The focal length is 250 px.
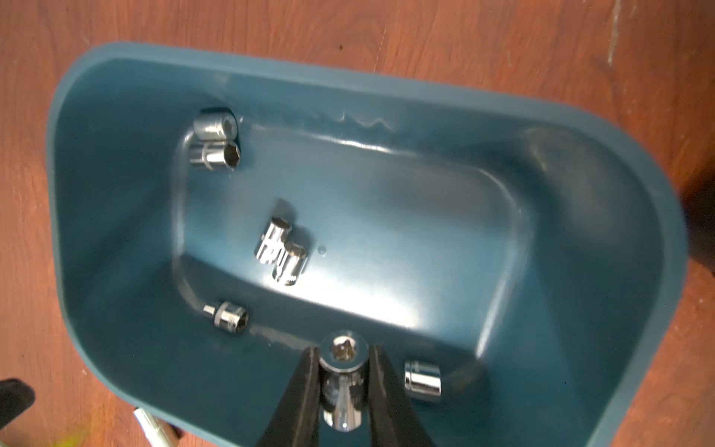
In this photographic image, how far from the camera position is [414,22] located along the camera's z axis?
128 millimetres

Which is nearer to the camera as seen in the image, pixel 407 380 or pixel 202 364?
pixel 407 380

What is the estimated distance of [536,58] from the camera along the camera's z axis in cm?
12.2

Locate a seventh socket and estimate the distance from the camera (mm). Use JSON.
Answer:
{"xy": [342, 387], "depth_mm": 77}

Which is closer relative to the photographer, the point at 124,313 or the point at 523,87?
the point at 523,87

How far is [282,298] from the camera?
0.180 meters

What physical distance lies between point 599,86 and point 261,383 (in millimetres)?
248

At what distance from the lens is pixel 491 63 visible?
12.5 cm

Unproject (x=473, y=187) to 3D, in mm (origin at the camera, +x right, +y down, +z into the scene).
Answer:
(68, -17, 137)

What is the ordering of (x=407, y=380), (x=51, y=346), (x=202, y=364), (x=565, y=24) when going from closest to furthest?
(x=565, y=24), (x=407, y=380), (x=202, y=364), (x=51, y=346)

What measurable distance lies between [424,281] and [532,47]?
12.6 cm

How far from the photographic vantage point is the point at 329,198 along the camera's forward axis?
15.5 centimetres

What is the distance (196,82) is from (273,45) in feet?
0.157

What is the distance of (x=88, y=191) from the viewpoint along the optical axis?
13.8 centimetres

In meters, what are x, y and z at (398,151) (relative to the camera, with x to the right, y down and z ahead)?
(0.028, -0.036, 0.139)

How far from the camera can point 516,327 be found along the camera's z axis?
0.143 m

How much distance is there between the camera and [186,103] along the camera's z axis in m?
0.143

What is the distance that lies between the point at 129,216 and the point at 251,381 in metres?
0.129

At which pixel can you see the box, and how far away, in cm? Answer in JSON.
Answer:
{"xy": [116, 193], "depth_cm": 15.1}
